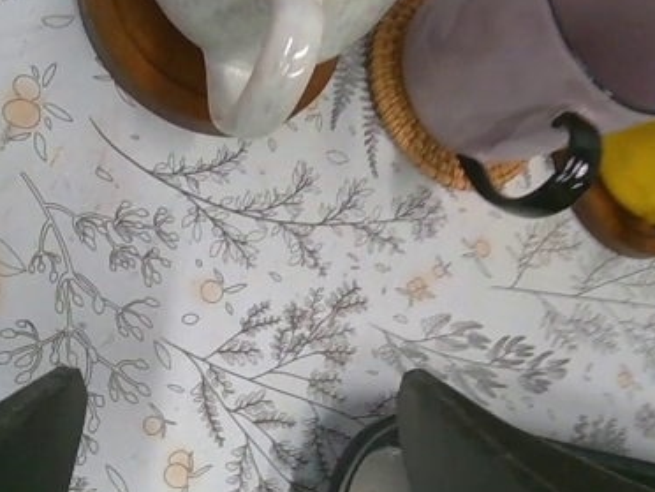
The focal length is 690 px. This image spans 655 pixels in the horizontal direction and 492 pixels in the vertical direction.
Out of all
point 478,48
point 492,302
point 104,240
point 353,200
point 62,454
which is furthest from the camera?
point 492,302

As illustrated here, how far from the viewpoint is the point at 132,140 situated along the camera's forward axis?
254 mm

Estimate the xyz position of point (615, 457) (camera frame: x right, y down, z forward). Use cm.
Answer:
(13.0, 9.7, 31.8)

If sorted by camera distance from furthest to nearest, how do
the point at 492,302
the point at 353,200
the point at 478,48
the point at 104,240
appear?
the point at 492,302, the point at 353,200, the point at 478,48, the point at 104,240

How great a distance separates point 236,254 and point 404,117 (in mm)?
100

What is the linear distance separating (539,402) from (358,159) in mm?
142

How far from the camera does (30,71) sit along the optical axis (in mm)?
239

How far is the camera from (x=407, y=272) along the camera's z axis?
30.4cm

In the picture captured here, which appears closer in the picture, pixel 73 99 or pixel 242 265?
pixel 73 99

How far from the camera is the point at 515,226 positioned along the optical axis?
1.109 feet

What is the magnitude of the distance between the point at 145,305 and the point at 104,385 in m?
0.032

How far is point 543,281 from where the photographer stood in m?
0.341

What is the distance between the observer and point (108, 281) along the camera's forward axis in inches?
9.44

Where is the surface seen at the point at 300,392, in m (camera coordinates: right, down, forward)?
(-0.011, 0.058, 0.268)

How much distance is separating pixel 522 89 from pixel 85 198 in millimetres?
161

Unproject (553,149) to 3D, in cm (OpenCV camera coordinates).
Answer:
(8.9, -3.8, 28.6)

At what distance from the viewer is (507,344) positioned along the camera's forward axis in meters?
0.324

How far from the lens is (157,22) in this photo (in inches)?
9.99

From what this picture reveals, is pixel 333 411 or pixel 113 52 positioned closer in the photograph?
pixel 113 52

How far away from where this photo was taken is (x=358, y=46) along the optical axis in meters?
0.312

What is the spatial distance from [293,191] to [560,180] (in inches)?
3.98

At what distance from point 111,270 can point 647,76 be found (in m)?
0.219

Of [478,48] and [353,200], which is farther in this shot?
[353,200]
